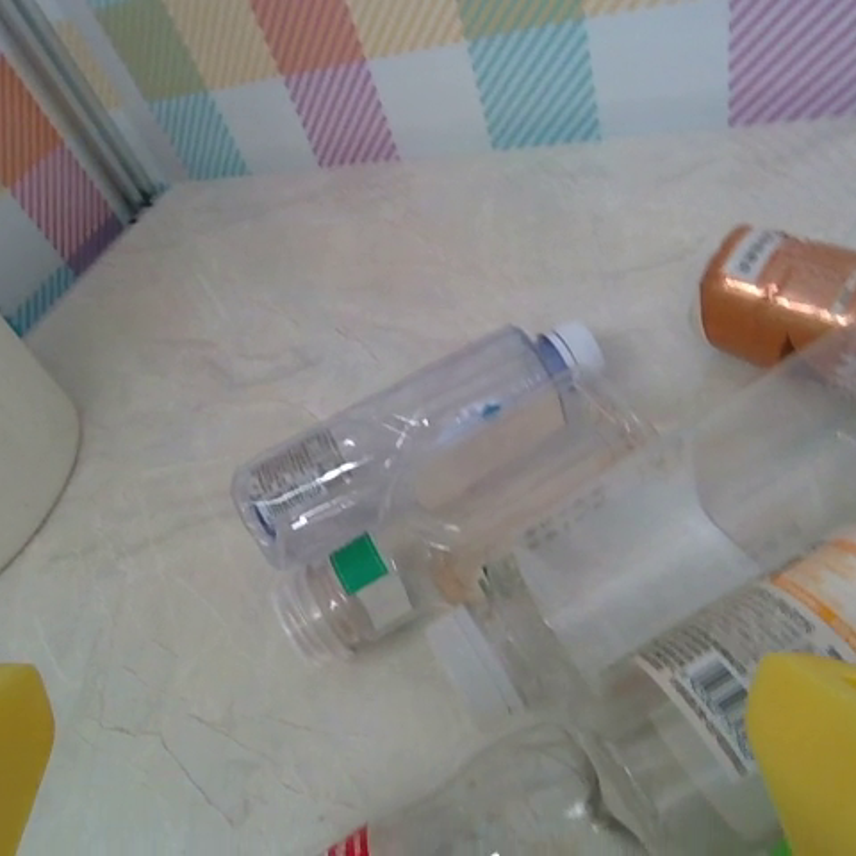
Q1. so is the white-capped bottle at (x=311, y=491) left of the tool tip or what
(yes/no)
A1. Yes

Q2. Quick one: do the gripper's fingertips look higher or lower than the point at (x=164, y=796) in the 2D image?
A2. In the 2D image, the gripper's fingertips appear higher than the point at (x=164, y=796).

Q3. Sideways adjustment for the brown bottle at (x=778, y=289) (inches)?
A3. Probably 6.2 inches right.

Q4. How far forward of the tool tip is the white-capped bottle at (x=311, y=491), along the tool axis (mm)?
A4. Roughly 193 millimetres.

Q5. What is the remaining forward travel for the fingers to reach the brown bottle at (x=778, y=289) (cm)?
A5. Around 20.9 centimetres to go.

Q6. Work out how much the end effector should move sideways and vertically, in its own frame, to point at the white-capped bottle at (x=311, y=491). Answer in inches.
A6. It's 1.3 inches left and 3.4 inches down.

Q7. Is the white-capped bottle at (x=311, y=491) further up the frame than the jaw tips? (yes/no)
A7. Yes.

